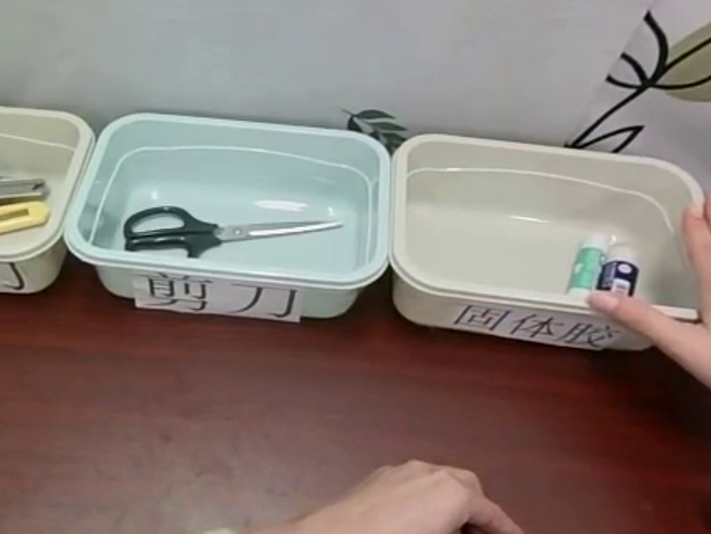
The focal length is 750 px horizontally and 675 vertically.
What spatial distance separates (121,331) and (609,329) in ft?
1.14

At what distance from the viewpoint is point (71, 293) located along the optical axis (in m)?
0.55

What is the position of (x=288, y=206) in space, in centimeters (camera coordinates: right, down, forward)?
(-5.6, -5.5, 61.6)

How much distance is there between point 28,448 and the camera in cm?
47.0

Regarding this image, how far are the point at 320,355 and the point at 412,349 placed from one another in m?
0.07

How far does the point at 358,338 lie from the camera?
565mm

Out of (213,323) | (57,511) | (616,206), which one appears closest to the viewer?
(57,511)

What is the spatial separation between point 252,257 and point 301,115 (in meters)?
0.14

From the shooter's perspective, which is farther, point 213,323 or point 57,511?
point 213,323

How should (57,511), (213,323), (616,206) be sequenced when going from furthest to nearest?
1. (616,206)
2. (213,323)
3. (57,511)

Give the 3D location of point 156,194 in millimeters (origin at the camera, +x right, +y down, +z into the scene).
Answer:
(-164, -67, 606)

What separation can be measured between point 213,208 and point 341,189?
0.348ft

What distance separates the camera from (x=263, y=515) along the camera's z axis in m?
0.47

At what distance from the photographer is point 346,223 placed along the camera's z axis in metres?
0.62

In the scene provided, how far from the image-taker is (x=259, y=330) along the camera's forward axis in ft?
1.83

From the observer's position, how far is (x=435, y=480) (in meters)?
0.42

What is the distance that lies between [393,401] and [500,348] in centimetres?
9.5

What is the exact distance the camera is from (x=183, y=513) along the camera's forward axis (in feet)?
1.51

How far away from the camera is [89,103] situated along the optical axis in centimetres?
59.0

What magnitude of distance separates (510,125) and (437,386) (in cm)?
23.7

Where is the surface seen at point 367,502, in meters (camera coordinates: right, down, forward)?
(0.006, 0.138, 0.401)
